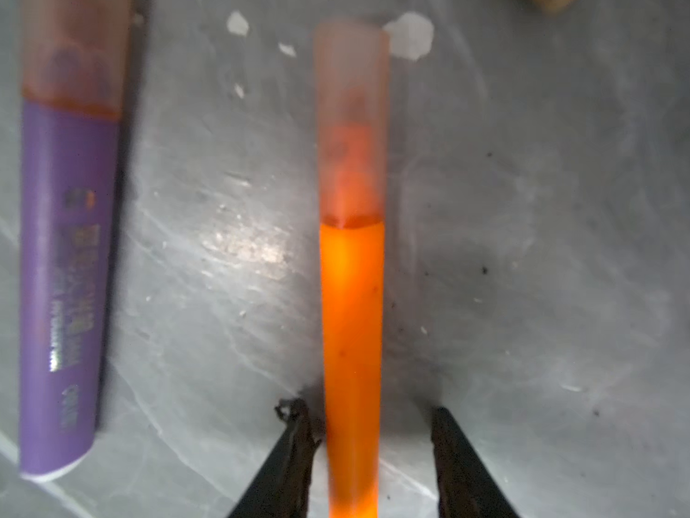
The purple pen at (64, 291) appears at a camera distance of 3.1 inches.
The orange pen at (352, 315) sits 2.9 inches from the camera.
The surface at (139, 275) is at a depth of 3.5 inches.
The picture puts the surface at (230, 334) at a depth of 3.6 inches.
Looking through the camera, the surface at (656, 29) is about 2.4 inches away.
